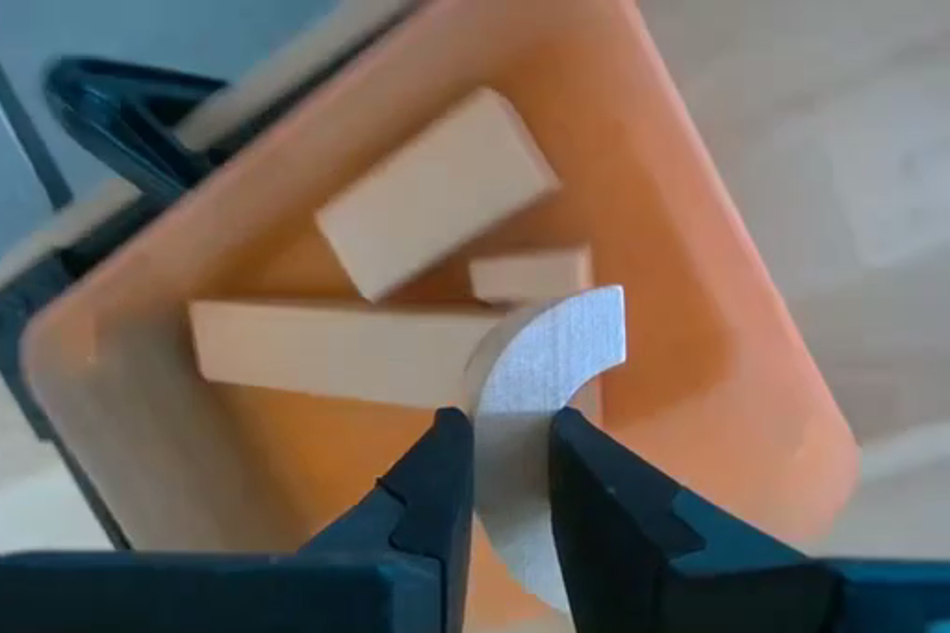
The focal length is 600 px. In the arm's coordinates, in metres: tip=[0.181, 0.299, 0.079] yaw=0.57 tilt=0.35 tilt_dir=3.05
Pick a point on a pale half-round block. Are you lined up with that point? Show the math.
Pale half-round block: at (544, 364)
Where the gripper would land: (507, 445)
Error right in the image: about 0.006 m
Error up in the image: about 0.015 m
Image right, in the arm's axes = (cos(yaw), sin(yaw)) = (cos(0.57), sin(0.57)) = (0.842, 0.540)
Image up, in the arm's axes = (-sin(yaw), cos(yaw)) = (-0.540, 0.842)
Move = error right * image right + error up * image up = 0.006 * (0.842, 0.540) + 0.015 * (-0.540, 0.842) = (-0.003, 0.016) m
Goal = tip + move = (0.181, 0.299) + (-0.003, 0.016) = (0.178, 0.315) m
Length of the move = sqrt((-0.003)^2 + 0.016^2) = 0.016 m
Lined up (within 0.02 m)? 0.016 < 0.02, so yes
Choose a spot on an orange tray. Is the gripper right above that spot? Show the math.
Orange tray: at (707, 279)
Where the gripper would land: (507, 445)
Error right in the image: about 0.041 m
Error up in the image: about 0.027 m
Image right, in the arm's axes = (cos(yaw), sin(yaw)) = (cos(0.57), sin(0.57)) = (0.842, 0.540)
Image up, in the arm's axes = (-sin(yaw), cos(yaw)) = (-0.540, 0.842)
Move = error right * image right + error up * image up = 0.041 * (0.842, 0.540) + 0.027 * (-0.540, 0.842) = (0.020, 0.045) m
Goal = tip + move = (0.181, 0.299) + (0.020, 0.045) = (0.201, 0.344) m
Length of the move = sqrt(0.020^2 + 0.045^2) = 0.049 m
Lined up (within 0.02 m)? 0.049 >= 0.02, so no
